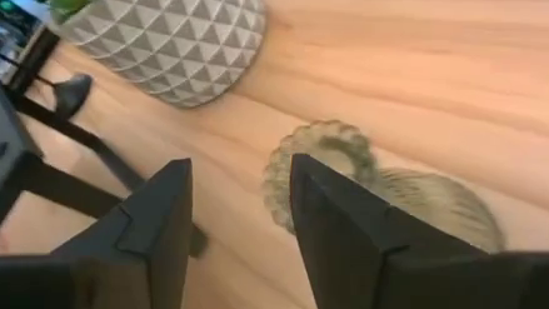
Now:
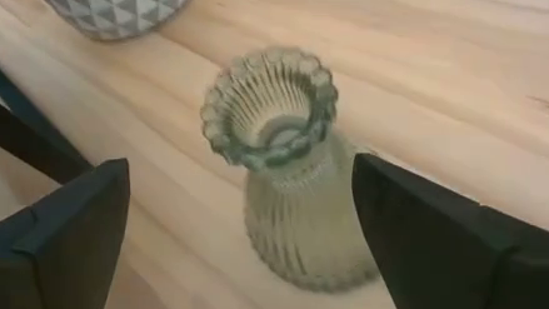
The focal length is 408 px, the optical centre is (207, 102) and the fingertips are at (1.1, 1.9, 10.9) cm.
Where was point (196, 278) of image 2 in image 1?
out of view
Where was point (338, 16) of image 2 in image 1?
[402, 48]
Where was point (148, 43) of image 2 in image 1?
[226, 103]
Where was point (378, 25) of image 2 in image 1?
[446, 50]
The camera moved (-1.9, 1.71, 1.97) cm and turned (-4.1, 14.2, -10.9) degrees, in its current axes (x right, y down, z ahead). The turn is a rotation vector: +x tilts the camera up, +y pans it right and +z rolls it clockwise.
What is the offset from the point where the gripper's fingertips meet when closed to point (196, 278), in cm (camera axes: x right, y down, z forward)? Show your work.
Match in image 1: out of view, so can't triangulate
Depth by eye ≈ 19.0 cm
Right of the camera = (x - centre x) · depth / focal length = (196 - 207) · 19.0 / 408 = -0.5 cm
Down from the camera = (y - centre y) · depth / focal length = (278 - 102) · 19.0 / 408 = 8.2 cm
From the fingertips = (right, down, depth) - fingertips = (-0.5, 8.2, 19.0) - (1.1, 1.9, 10.9) = (-1.6, 6.3, 8.1) cm
Between the fingers? no
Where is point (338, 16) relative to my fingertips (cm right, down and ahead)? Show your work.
Match in image 1: (402, 48)
Lens distortion: small
Corrected for the turn = (402, 48) rotated by (4.1, -14.2, 10.9) degrees = (299, 50)
Shift in x = 299 - 338 = -39 px
Pixels from centre = 299 - 207 = 92 px
Depth = (focal length · move right - pixels from centre · move ahead) / shift = (408 · (-1.9) - 92 · 1.97) / (-39) = (-775.2 - 181.24) / (-39) = -956.44 / (-39) = 24.5 cm
Right of the camera = (x - centre x) · depth / focal length = (338 - 207) · 24.5 / 408 = 7.9 cm
Down from the camera = (y - centre y) · depth / focal length = (16 - 102) · 24.5 / 408 = -5.2 cm
From the fingertips = (right, down, depth) - fingertips = (7.9, -5.2, 24.5) - (1.1, 1.9, 10.9) = (6.8, -7.1, 13.6) cm
Between the fingers? no
